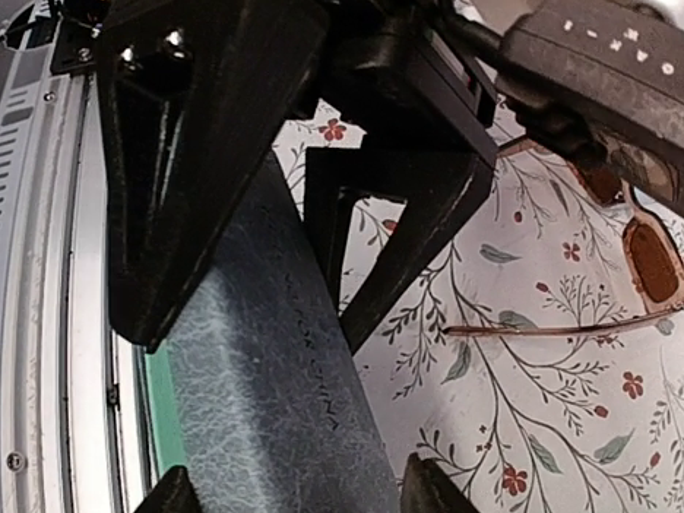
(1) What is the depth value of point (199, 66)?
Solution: Depth: 8.1 cm.
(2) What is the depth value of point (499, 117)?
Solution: Depth: 34.6 cm.
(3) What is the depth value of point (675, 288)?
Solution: Depth: 25.3 cm.
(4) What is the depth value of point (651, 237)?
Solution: Depth: 26.9 cm.
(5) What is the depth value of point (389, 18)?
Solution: Depth: 10.9 cm.
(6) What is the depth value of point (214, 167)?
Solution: Depth: 8.5 cm.
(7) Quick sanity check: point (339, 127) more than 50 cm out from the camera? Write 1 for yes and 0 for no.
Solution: 0
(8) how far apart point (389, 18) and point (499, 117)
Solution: About 26.3 cm, straight-line.
